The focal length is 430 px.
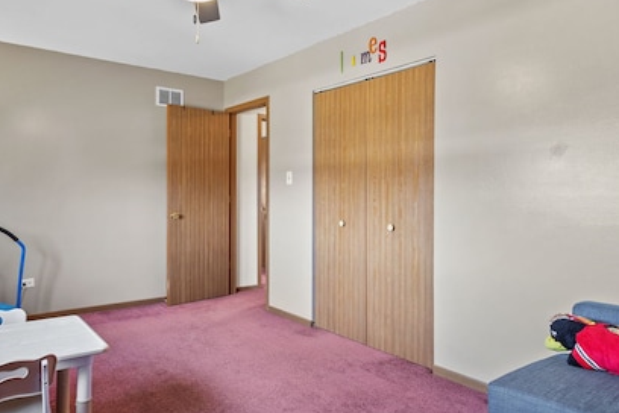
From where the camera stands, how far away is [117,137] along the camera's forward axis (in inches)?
180

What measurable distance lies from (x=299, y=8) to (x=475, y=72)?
1.36m

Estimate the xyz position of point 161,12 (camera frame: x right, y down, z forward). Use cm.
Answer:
(-116, -150, 330)

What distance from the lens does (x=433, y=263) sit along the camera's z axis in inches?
126

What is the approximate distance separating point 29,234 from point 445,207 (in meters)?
3.79

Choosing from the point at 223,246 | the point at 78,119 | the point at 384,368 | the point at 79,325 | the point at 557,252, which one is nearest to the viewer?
the point at 79,325

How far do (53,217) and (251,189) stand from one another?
233 centimetres

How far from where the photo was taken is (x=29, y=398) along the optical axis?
6.09 feet

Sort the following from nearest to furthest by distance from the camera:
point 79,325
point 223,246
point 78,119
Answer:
point 79,325, point 78,119, point 223,246

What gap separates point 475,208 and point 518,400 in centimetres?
137

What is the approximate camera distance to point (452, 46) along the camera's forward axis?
3060mm

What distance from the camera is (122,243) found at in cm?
463

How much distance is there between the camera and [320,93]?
4112 millimetres

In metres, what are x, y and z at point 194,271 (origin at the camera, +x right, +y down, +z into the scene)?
(-1.36, 0.76, 5.00)

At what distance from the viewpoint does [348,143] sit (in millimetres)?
3862

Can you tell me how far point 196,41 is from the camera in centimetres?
395

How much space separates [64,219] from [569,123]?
432cm

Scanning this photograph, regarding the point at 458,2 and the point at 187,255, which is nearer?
the point at 458,2

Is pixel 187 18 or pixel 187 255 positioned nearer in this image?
pixel 187 18

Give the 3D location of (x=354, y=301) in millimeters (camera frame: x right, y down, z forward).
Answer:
(374, 827, 3816)

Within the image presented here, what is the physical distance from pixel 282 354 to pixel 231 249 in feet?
7.12

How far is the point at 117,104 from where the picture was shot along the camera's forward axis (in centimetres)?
456

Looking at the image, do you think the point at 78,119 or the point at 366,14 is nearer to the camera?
the point at 366,14
